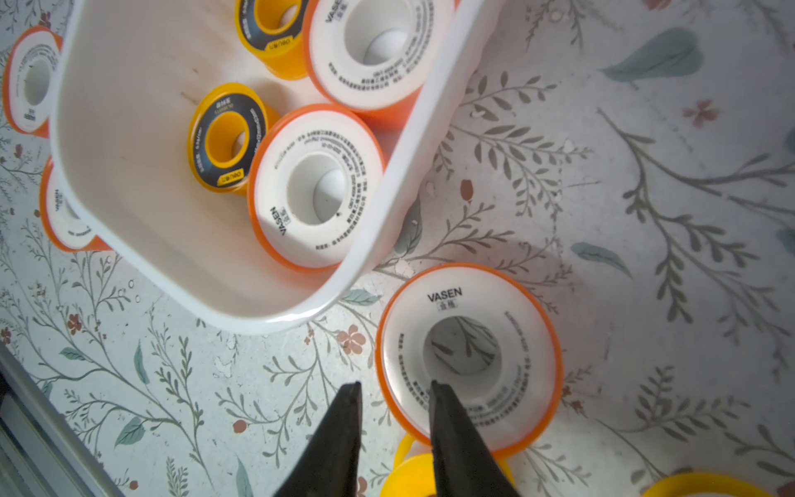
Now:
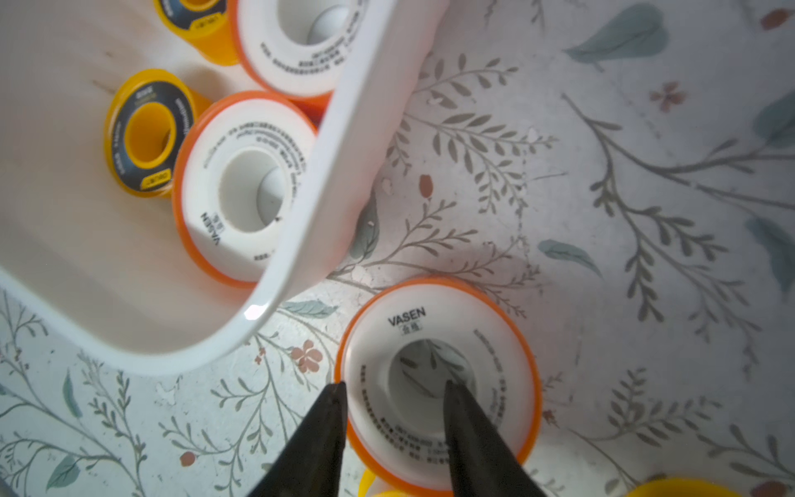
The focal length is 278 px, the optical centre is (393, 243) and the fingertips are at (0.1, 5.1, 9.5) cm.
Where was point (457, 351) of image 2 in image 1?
[491, 340]
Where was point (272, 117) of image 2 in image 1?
[336, 127]
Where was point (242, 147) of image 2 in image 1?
[309, 151]
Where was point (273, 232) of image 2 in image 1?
[334, 226]
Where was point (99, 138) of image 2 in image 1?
[183, 141]
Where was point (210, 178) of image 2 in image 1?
[280, 177]
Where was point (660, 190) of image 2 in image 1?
[692, 199]
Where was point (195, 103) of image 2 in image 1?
[267, 113]
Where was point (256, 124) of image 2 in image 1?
[322, 132]
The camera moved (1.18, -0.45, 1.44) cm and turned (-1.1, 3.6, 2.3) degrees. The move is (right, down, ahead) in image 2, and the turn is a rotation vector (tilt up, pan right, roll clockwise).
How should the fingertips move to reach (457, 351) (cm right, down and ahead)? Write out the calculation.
In image 1: (491, 340)
Lens distortion: small
Corrected for the turn = (491, 340) rotated by (1.1, -3.6, -2.3) degrees = (475, 329)
Disparity in y = 329 − 351 = -22 px
Pixels from centre = 329 − 243 = 86 px
Depth = (focal length × move down − pixels from centre × move ahead) ÷ disparity = (278 × (-0.45) − 86 × 1.44) ÷ (-22) = (-125.1 − 123.84) ÷ (-22) = -248.94 ÷ (-22) = 11.3 cm
Right of the camera ≈ 2.6 cm
Down from the camera ≈ 4.1 cm
Offset = (right, down, depth) − fingertips = (2.6, 4.1, 11.3) − (0.1, 5.1, 9.5) = (2.5, -1.0, 1.8) cm
Would the fingertips close on that exact spot? no
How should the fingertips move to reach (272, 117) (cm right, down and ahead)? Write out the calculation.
In image 1: (336, 127)
Lens distortion: small
Corrected for the turn = (336, 127) rotated by (1.1, -3.6, -2.3) degrees = (312, 122)
Disparity in x = 312 − 272 = 40 px
Pixels from centre = 312 − 393 = -81 px
Depth = (focal length × move right − pixels from centre × move ahead) ÷ disparity = (278 × 1.18 − (-81) × 1.44) ÷ 40 = (328.04 − (-116.64)) ÷ 40 = 444.68 ÷ 40 = 11.1 cm
Right of the camera ≈ -4.8 cm
Down from the camera ≈ -4.7 cm
Offset = (right, down, depth) − fingertips = (-4.8, -4.7, 11.1) − (0.1, 5.1, 9.5) = (-4.9, -9.8, 1.6) cm
Would the fingertips close on that exact spot? no
